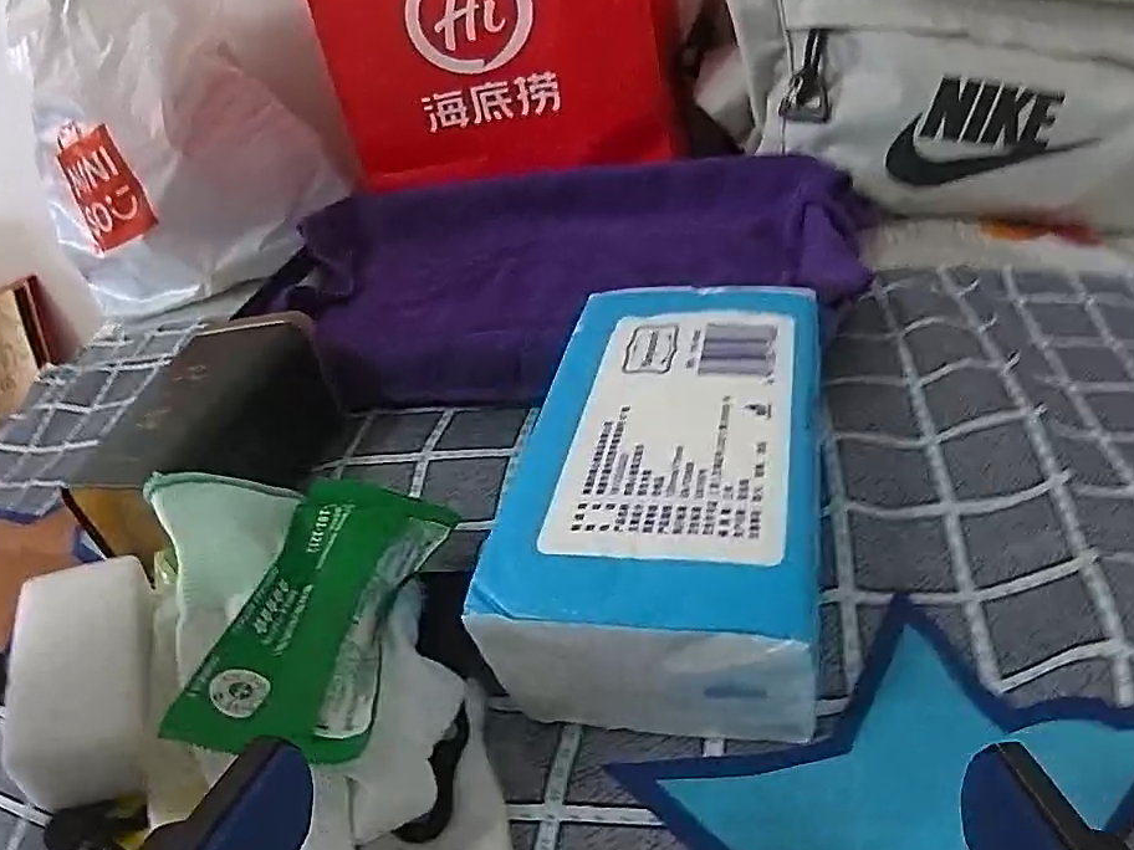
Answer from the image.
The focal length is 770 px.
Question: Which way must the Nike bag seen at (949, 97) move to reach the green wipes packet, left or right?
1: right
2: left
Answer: 2

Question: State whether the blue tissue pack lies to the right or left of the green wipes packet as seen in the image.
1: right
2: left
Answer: 1

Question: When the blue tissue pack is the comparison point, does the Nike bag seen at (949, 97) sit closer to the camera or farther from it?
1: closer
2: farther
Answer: 2

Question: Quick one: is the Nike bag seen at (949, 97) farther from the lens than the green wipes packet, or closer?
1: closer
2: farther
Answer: 2

